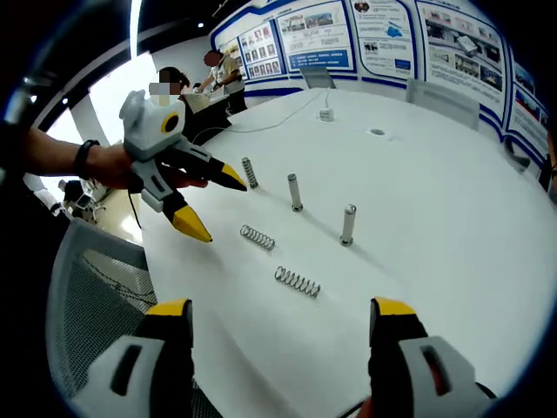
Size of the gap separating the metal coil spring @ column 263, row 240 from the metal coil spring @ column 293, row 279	3.1 cm
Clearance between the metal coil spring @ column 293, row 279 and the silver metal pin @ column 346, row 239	6.0 cm
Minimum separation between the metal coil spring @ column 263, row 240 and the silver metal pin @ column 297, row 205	5.8 cm
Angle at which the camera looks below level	44°
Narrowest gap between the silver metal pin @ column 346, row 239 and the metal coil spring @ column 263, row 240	8.2 cm
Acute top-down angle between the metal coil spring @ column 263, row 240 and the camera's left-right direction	38°
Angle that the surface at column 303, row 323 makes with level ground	0°
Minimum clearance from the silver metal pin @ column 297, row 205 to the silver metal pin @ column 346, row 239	7.5 cm
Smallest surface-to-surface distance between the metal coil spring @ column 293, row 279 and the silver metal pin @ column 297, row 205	9.3 cm
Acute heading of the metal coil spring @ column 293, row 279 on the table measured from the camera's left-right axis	33°
